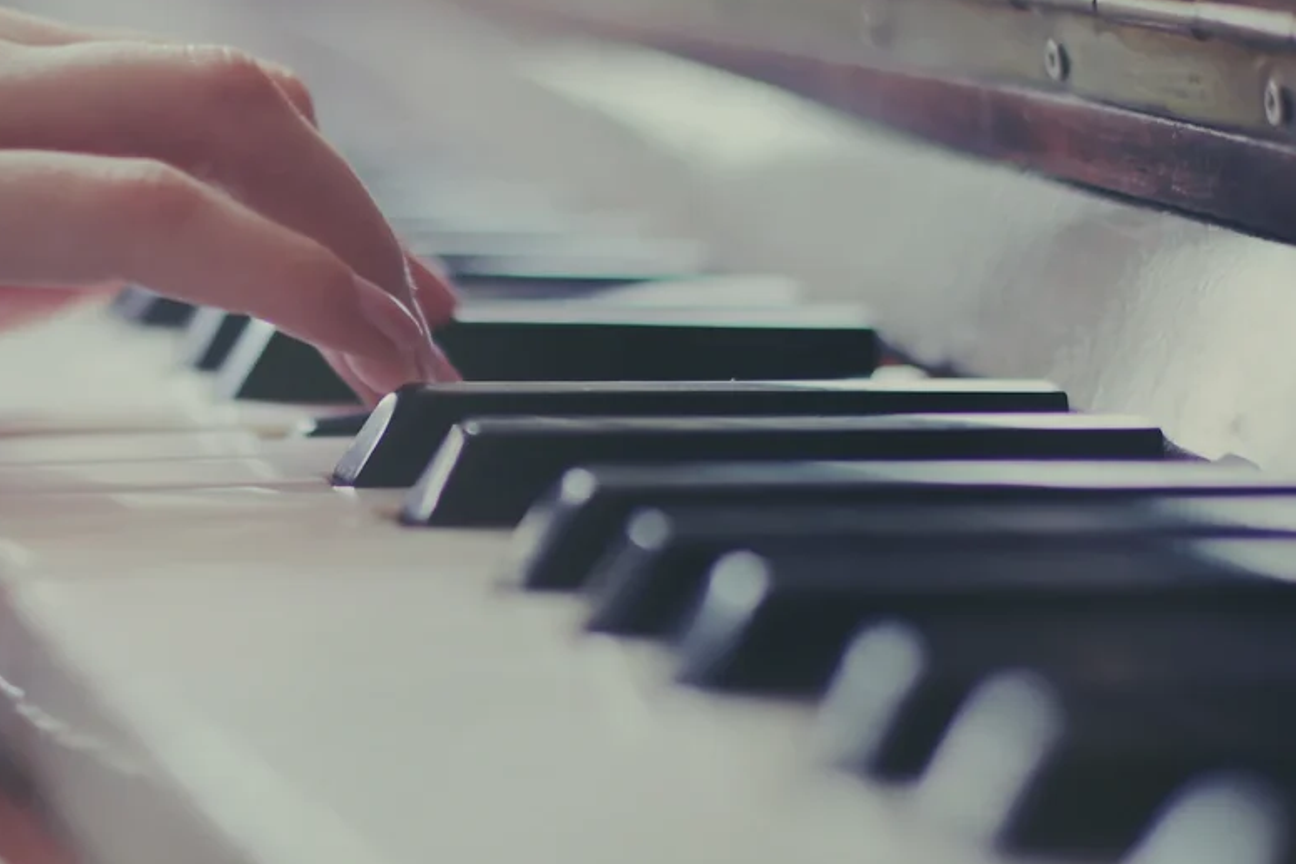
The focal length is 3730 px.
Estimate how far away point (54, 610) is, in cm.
41.3
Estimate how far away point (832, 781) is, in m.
0.366
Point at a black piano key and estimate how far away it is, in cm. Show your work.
Pixel: (563, 443)
Edge pixels: (420, 480), (1153, 428)
Size in the image = sqrt((1153 - 420)^2 + (480 - 428)^2) = 735 px
True size: about 9.0 cm
Distance = focal length * true size / size in the image = 3730 * 9.0 / 735 = 45.7 cm
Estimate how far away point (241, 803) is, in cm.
35.9
